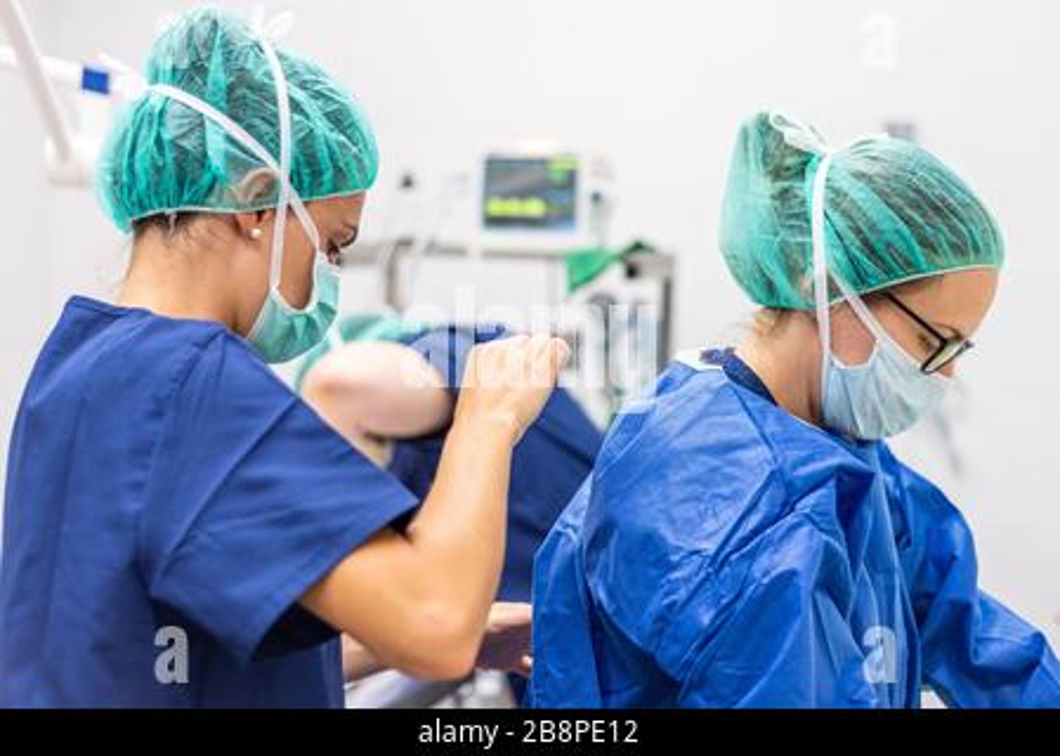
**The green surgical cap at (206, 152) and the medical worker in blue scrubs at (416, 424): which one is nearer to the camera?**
The green surgical cap, by the look of it.

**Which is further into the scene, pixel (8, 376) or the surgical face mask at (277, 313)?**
Pixel (8, 376) is deeper.

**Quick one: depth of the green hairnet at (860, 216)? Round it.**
Somewhere near 1.4 m.

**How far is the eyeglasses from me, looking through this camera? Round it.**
That's 1.5 m.

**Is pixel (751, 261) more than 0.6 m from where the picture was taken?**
yes

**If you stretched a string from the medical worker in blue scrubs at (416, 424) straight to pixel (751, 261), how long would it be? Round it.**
It's about 0.6 m.

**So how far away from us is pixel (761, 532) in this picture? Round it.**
1.3 m from the camera.

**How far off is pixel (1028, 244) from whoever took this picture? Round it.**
Estimated at 1.9 m.

